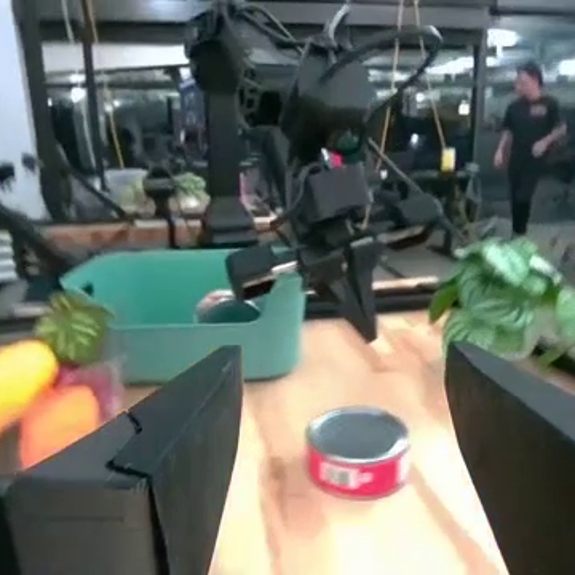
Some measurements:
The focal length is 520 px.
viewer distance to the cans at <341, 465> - 39.0 centimetres
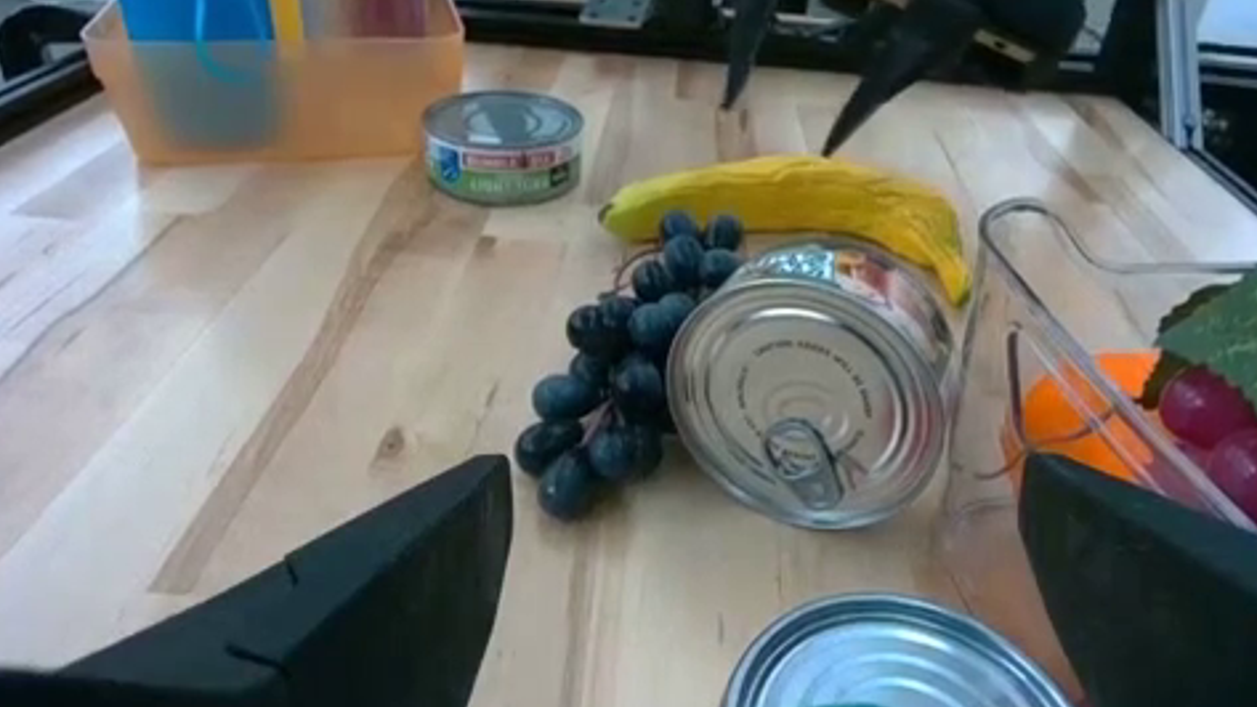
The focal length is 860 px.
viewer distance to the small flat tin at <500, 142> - 44.6 centimetres
